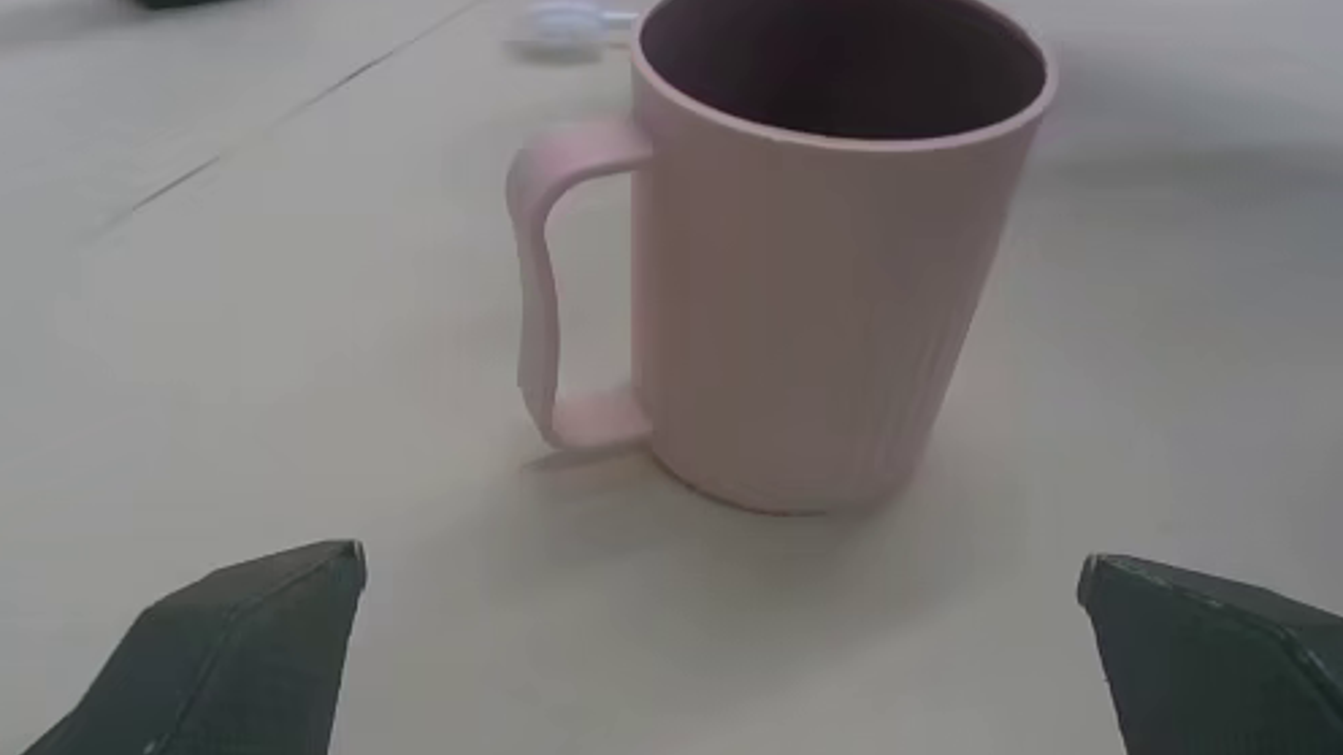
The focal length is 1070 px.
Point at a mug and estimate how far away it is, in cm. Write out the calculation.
Pixel: (824, 85)
Endpoints: (535, 141), (976, 299)
Size in the image = sqrt((976 - 535)**2 + (299 - 141)**2) = 468 px
Physical size ~ 9.2 cm
Distance = focal length * physical size / size in the image = 1070 * 9.2 / 468 = 21.0 cm
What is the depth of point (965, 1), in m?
0.215
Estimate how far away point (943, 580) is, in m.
0.230
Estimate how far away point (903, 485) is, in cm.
24.9
